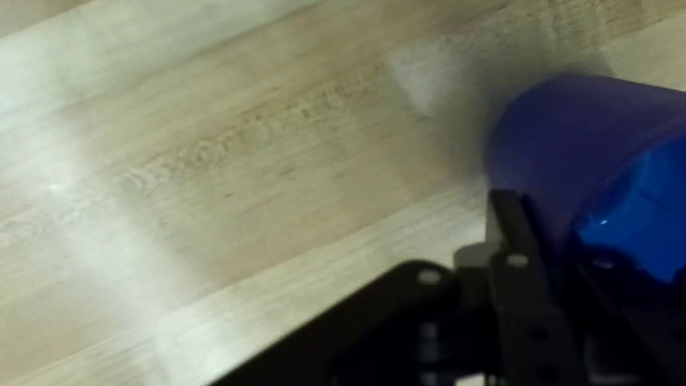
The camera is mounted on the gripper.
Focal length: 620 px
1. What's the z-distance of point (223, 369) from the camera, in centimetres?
About 23.9cm.
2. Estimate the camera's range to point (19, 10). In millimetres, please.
Roughly 204mm from the viewpoint.
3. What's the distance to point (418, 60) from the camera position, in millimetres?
The camera is 211mm from point (418, 60).
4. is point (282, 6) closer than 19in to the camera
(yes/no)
yes
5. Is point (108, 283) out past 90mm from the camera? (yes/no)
yes
